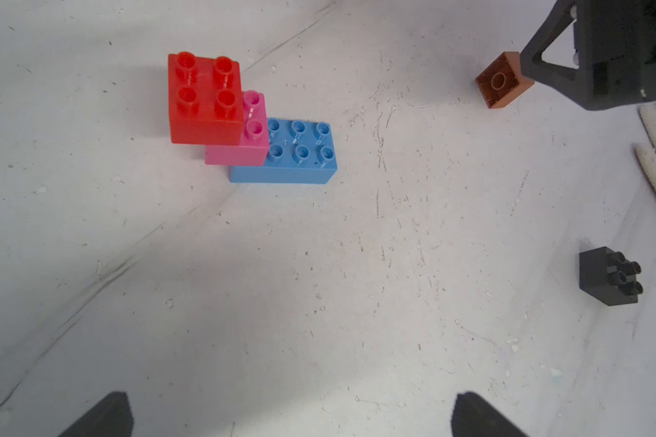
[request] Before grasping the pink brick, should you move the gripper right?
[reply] no
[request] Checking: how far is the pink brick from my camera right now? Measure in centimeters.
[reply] From the viewpoint of this photo, the pink brick is 17.2 centimeters away.
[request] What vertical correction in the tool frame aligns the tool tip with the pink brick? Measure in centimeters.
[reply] From the hand camera's perspective, the pink brick is offset from the gripper centerline by 4.1 centimeters up.
